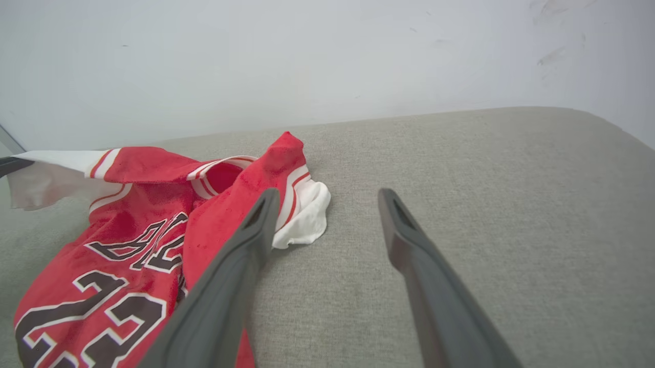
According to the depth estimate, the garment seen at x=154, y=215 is 0.250 m from the camera.
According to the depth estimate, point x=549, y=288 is 0.160 m from the camera.
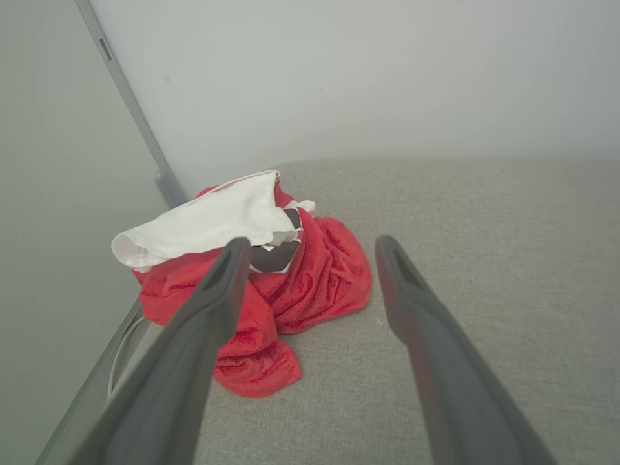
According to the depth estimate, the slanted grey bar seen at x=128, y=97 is 0.619 m from the camera.
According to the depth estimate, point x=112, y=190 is 0.606 m from the camera.
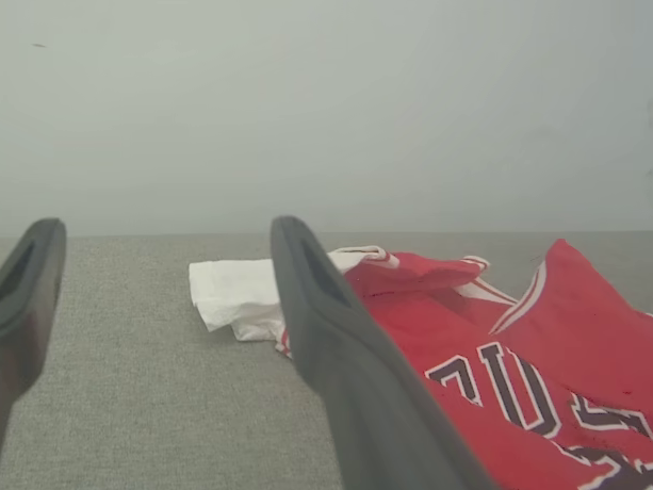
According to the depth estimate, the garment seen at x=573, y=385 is 0.339 m from the camera.
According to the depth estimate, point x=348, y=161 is 0.687 m from the camera.
